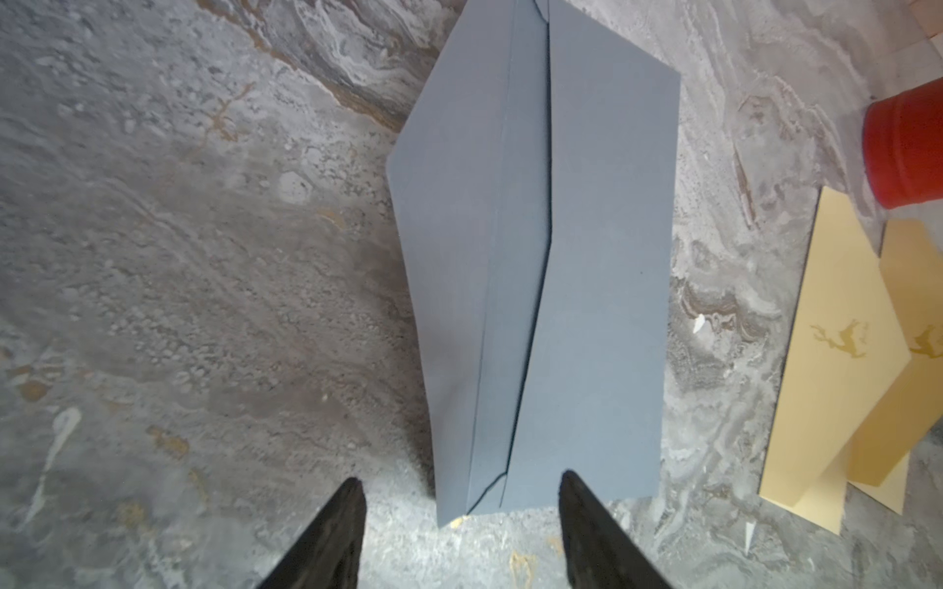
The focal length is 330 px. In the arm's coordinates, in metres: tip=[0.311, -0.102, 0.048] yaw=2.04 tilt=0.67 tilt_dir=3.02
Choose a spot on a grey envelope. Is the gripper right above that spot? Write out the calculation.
Grey envelope: at (587, 254)
Spot straight below the gripper: (428, 449)
Offset right in the image ≈ 0.079 m
Offset up in the image ≈ 0.076 m
Image right, in the arm's axes = (cos(yaw), sin(yaw)) = (cos(2.04), sin(2.04)) = (-0.452, 0.892)
Image up, in the arm's axes = (-sin(yaw), cos(yaw)) = (-0.892, -0.452)
Move = offset right × image right + offset up × image up = 0.079 × (-0.452, 0.892) + 0.076 × (-0.892, -0.452) = (-0.104, 0.036) m
New position = tip + move = (0.311, -0.102) + (-0.104, 0.036) = (0.207, -0.066) m
Length of the move = √((-0.104)² + 0.036²) = 0.110 m
Lined up (within 0.02 m)? 0.110 ≥ 0.02, so no
